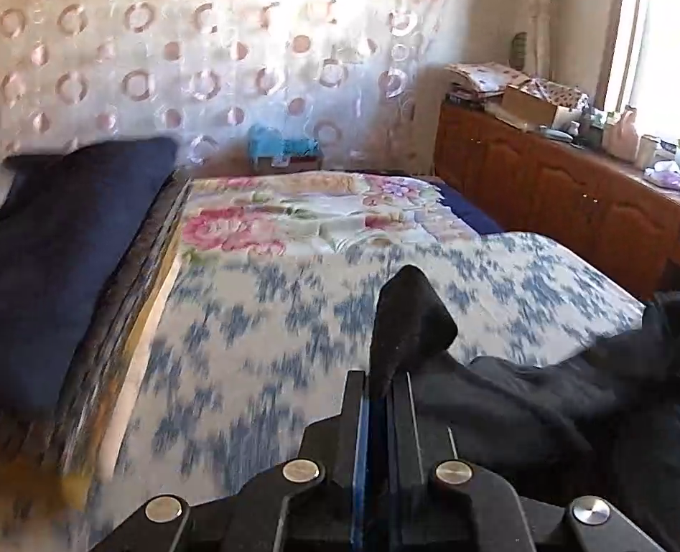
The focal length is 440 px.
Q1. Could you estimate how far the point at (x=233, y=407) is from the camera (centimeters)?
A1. 28.9

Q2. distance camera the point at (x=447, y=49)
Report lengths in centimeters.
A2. 202.5

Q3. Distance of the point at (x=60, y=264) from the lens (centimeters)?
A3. 22.7

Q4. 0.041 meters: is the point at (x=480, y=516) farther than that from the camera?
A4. Yep.

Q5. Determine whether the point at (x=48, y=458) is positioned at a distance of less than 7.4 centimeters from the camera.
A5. Nope.

